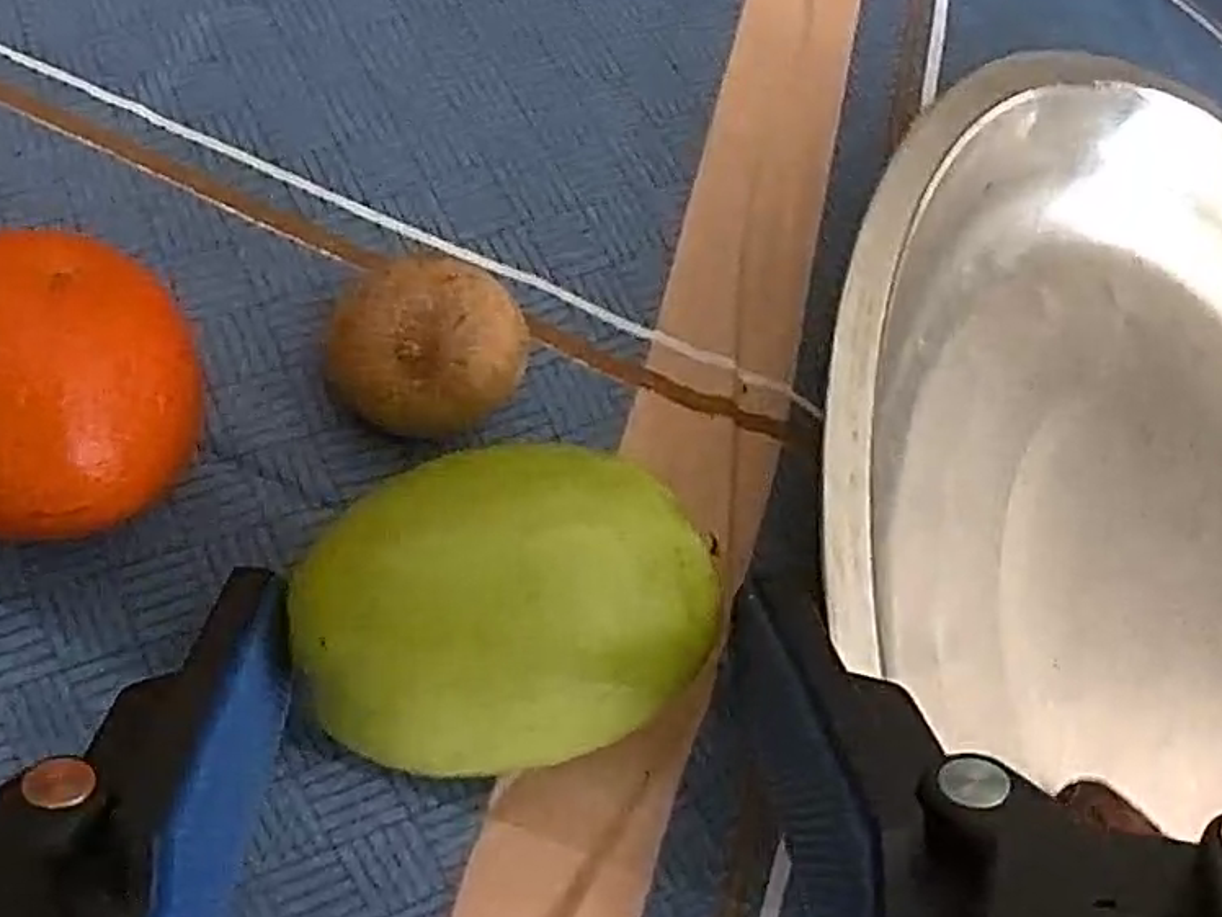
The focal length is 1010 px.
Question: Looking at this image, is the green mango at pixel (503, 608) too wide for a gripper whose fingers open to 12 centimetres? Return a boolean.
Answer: false

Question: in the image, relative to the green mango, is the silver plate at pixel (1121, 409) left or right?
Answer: right

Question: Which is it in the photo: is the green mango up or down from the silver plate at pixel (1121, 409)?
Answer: down

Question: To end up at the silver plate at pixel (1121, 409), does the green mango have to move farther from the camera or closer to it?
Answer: farther

